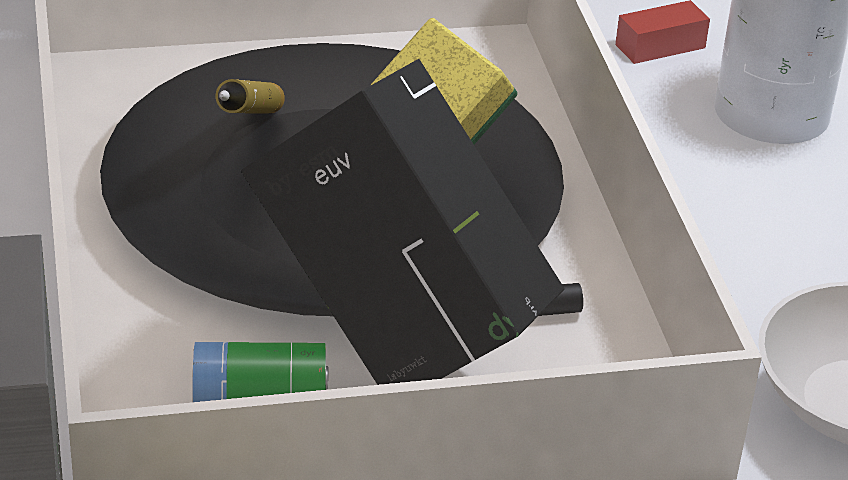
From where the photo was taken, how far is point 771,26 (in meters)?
1.084

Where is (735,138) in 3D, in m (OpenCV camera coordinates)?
(0.178, -0.058, 1.130)

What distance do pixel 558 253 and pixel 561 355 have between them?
0.081 m

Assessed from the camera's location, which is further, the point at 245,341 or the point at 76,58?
the point at 76,58

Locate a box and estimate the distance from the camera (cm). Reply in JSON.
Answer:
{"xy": [405, 231], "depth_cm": 87.7}

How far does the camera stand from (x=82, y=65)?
1150mm

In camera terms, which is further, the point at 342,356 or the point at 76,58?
the point at 76,58

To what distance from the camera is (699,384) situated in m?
0.868

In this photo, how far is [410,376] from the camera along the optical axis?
898 mm

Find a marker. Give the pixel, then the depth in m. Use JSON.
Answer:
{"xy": [249, 97], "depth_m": 1.018}

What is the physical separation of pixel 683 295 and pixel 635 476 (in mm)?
100

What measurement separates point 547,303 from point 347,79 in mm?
276

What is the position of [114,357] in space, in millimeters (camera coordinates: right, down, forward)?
(-149, 57, 952)

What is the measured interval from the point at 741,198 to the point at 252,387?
32.3 centimetres

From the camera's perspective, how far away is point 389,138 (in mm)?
866

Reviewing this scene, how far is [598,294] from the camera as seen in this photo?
100.8 centimetres

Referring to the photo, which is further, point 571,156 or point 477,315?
point 571,156

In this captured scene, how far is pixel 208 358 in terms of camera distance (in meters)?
0.906

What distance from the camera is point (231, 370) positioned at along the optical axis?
2.967 ft
